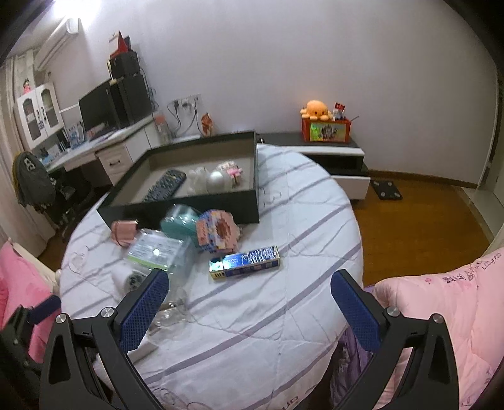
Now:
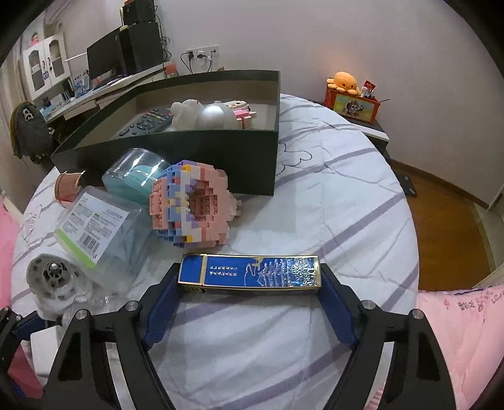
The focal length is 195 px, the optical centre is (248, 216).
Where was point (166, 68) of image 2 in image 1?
[155, 119]
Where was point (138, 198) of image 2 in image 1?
[187, 232]
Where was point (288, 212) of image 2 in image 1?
[268, 230]
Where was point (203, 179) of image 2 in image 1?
[221, 218]
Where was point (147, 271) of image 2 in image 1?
[195, 270]
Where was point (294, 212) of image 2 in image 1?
[271, 229]
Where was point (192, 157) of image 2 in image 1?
[211, 207]
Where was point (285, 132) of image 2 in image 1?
[263, 180]
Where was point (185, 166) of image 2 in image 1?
[212, 212]
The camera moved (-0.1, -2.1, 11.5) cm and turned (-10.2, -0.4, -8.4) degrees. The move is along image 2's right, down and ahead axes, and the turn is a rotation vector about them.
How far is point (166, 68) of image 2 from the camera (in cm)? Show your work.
In image 1: (155, 119)
Lens distortion: too large to triangulate
Depth ≈ 98.4 cm
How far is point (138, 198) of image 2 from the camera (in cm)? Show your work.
In image 1: (187, 232)
Lens distortion: too large to triangulate
Depth ≈ 11.0 cm
